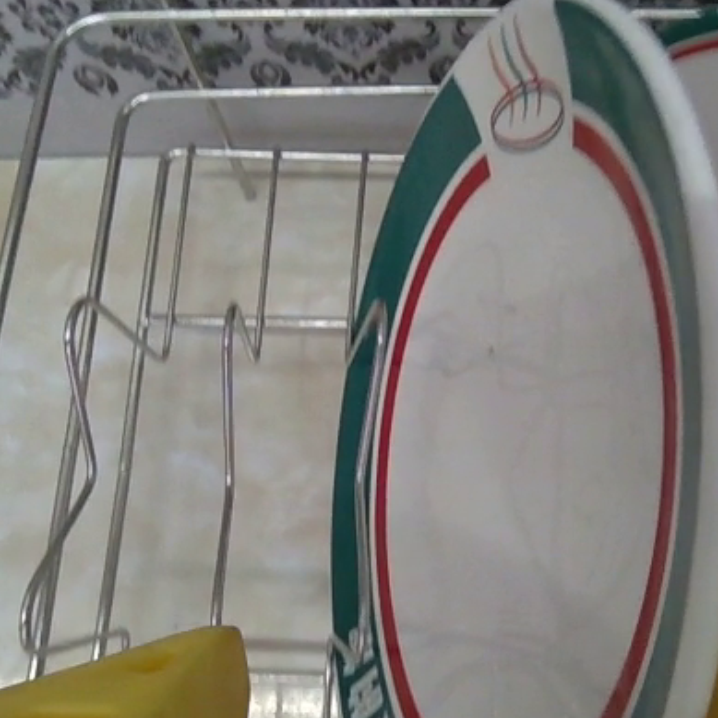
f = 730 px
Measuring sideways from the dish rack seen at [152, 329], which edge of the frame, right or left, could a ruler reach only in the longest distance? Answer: Right.
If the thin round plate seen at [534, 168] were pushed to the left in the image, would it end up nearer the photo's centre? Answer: Yes.
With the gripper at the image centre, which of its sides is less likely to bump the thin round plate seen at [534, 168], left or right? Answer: Left.
